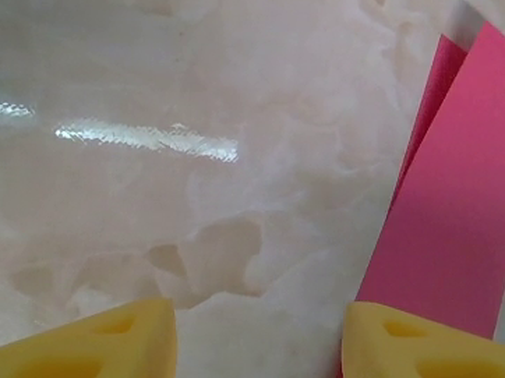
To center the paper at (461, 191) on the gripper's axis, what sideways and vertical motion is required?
Go 9.0 centimetres right and 6.2 centimetres down.
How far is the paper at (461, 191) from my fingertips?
About 17.7 centimetres from the paper at (461, 191).
